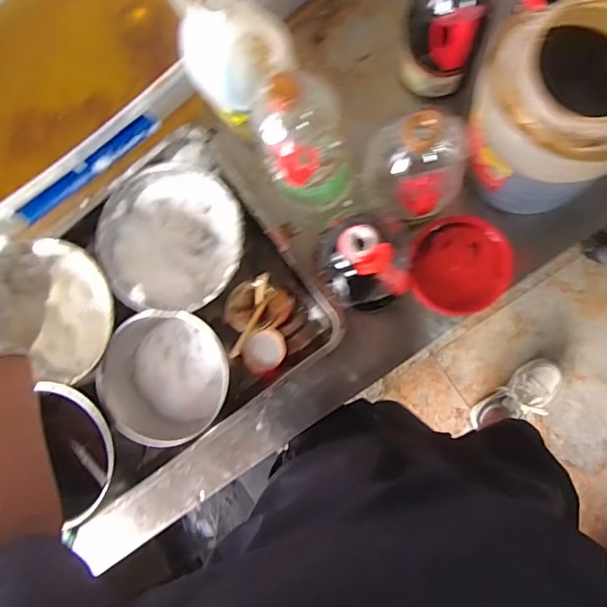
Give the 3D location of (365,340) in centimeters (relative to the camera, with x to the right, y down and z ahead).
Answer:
(9.2, 5.4, 77.3)

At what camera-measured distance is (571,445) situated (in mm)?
1423

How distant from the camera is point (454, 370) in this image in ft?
4.81

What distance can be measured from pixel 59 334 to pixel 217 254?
0.883 ft

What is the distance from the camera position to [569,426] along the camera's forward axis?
1.43 meters

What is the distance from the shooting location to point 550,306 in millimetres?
1448

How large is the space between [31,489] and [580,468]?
1406 millimetres

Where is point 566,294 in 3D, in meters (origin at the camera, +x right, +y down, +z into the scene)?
(0.726, -0.023, 1.440)

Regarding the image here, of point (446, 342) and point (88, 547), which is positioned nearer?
point (88, 547)

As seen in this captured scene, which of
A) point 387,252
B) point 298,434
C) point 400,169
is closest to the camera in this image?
point 387,252

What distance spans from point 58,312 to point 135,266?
0.15 meters

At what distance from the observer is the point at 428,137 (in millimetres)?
486

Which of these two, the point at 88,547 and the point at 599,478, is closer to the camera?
the point at 88,547

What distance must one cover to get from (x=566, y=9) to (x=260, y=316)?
46.0 centimetres

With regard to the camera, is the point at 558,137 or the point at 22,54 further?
the point at 22,54

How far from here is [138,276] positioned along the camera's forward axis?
727 mm

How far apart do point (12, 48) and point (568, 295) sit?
1385mm

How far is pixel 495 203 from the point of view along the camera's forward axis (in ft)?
2.24

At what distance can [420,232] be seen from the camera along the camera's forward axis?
0.74 m

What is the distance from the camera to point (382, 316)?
0.77m

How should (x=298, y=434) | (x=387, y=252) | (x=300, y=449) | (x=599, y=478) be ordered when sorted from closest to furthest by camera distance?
1. (x=387, y=252)
2. (x=300, y=449)
3. (x=298, y=434)
4. (x=599, y=478)

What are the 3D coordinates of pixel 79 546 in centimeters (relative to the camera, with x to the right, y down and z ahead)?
(-32.1, 34.9, 74.6)

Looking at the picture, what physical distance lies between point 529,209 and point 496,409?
781 millimetres
